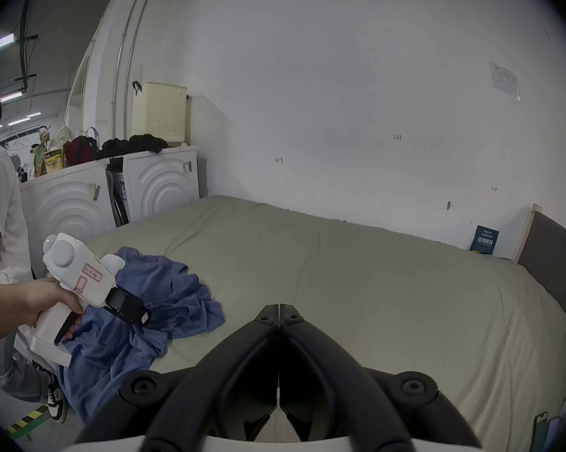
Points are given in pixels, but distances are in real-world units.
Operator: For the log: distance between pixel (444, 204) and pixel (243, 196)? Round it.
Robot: Somewhere around 124 cm.
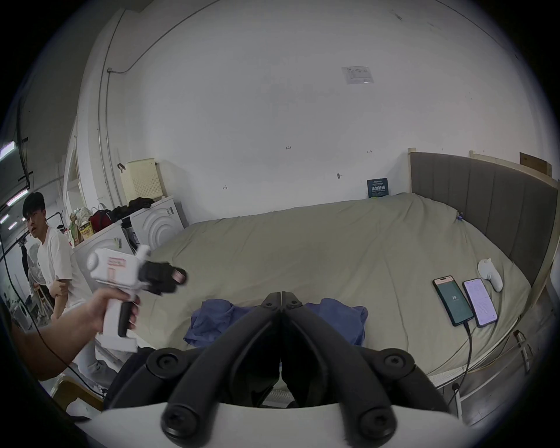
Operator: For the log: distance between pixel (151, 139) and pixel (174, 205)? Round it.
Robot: Somewhere around 92 cm.
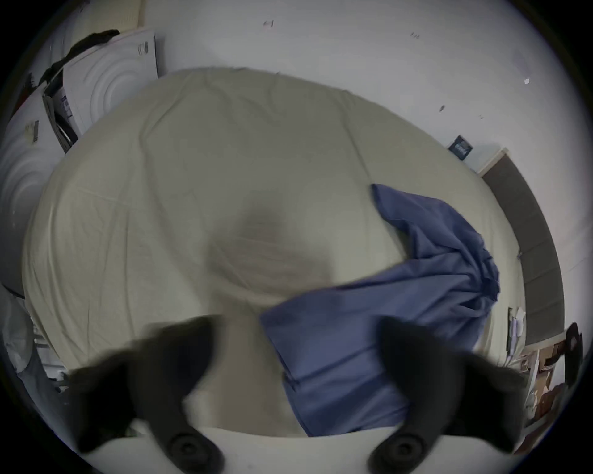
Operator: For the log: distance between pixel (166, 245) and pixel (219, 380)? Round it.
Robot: Somewhere around 15 cm.
